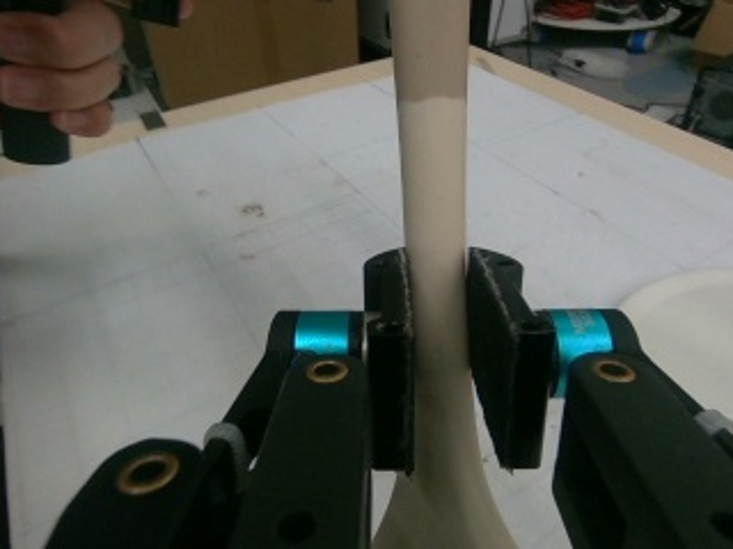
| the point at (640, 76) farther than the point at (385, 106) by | 177.0 centimeters. |
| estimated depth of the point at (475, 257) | 9.9 centimeters. |
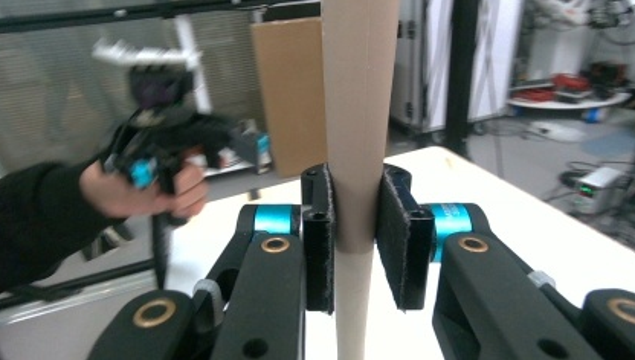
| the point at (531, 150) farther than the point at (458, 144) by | 60.7 centimeters. |
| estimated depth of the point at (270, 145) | 203.5 centimeters. |
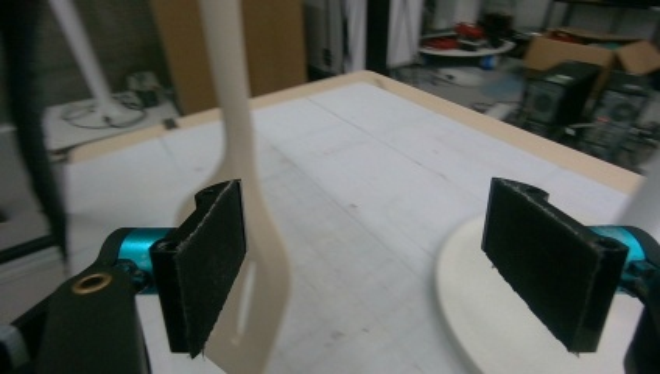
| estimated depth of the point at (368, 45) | 145.7 centimeters. |
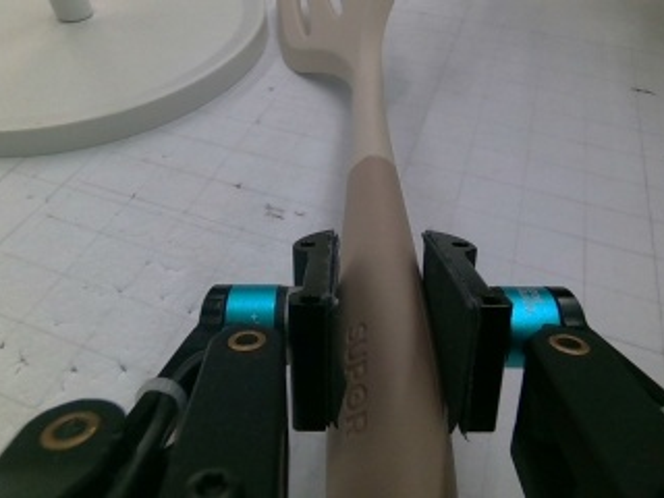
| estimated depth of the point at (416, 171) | 18.6 centimeters. |
